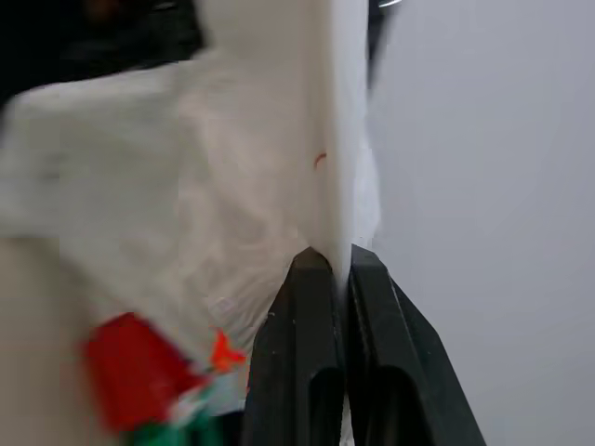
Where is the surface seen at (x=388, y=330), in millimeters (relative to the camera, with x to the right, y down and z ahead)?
(16, 19, 63)

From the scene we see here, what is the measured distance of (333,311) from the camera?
0.213 feet

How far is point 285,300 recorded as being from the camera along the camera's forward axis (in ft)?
0.225

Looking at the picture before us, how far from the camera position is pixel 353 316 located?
0.068 metres

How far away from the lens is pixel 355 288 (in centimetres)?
7.1

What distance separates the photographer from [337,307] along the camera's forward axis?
6.6 cm

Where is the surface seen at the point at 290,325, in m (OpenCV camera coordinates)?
(-0.001, 0.018, 0.064)

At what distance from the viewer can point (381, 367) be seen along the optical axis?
59mm

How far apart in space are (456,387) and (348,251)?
31 mm

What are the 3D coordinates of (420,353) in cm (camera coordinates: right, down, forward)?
(2.1, 2.2, 6.1)

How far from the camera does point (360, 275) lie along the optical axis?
0.236 feet

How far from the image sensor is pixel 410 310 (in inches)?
2.66

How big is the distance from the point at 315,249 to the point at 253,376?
29 mm

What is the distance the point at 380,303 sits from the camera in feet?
0.220
